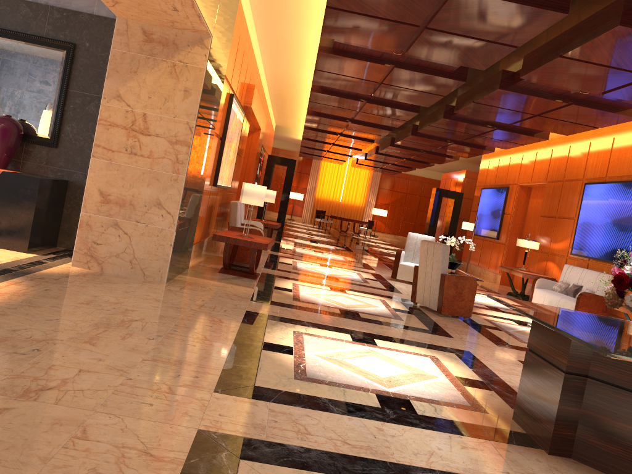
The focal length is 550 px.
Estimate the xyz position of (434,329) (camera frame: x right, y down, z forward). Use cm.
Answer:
(138, 133, 636)

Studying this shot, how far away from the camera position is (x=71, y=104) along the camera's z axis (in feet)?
22.6

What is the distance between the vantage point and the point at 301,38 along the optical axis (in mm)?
10338

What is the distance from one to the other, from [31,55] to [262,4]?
3.67 metres

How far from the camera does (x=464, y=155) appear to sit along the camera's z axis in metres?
15.4

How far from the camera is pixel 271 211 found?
99.4 feet

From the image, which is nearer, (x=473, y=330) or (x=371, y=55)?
(x=473, y=330)

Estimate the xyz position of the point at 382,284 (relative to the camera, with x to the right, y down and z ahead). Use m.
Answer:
(1.18, 1.22, 9.63)

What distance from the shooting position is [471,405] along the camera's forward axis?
383 centimetres

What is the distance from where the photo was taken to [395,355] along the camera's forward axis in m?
4.79

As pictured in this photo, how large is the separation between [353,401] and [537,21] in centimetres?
397

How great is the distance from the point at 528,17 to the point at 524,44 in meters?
3.49

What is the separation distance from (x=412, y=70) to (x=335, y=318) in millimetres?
3856

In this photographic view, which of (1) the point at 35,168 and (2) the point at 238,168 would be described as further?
(2) the point at 238,168

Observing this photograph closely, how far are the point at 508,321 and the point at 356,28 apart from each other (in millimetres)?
4733

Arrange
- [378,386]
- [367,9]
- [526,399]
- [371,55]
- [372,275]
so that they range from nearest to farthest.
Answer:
[526,399] → [378,386] → [367,9] → [371,55] → [372,275]

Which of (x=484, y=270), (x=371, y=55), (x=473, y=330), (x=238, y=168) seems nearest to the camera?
(x=473, y=330)

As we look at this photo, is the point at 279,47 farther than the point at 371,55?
Yes

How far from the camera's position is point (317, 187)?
30.3 m

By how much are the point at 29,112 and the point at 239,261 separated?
352 centimetres

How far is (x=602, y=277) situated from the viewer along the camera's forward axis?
30.4 ft

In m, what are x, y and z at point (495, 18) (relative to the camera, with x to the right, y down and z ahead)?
(1.75, -1.92, 5.33)

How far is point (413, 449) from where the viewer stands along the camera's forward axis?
2891 millimetres
